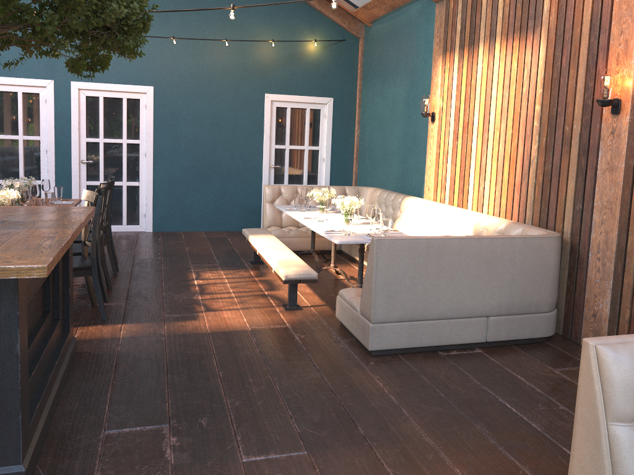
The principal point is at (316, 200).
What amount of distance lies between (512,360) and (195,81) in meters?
6.26

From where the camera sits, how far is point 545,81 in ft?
15.4

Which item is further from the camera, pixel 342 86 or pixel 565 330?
pixel 342 86

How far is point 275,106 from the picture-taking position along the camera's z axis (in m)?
8.79

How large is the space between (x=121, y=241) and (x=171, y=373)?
4525mm

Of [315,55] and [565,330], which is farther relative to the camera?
[315,55]

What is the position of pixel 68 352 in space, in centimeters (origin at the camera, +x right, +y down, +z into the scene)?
(-158, 97, 349)

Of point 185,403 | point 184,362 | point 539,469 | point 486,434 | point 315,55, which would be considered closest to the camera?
point 539,469

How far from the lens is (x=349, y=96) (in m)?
9.10

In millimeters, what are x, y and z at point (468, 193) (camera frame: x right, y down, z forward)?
(1618, -72, 5854)

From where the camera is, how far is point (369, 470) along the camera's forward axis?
2546 millimetres

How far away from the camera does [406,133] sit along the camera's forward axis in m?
7.43

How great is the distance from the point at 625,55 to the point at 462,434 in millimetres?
2875

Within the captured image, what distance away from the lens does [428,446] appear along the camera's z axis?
9.10 ft

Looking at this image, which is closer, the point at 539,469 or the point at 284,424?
the point at 539,469

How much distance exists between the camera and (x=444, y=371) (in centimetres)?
370

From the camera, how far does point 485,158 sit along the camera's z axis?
18.2 feet

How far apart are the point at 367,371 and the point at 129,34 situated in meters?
2.60

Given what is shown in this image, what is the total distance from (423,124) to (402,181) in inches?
36.9

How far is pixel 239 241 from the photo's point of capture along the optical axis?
797 cm

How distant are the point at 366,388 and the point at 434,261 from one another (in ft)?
3.46

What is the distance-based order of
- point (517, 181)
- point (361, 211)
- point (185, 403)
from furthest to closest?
point (361, 211) > point (517, 181) > point (185, 403)

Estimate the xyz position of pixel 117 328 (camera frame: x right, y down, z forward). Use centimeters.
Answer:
(-155, 99, 426)
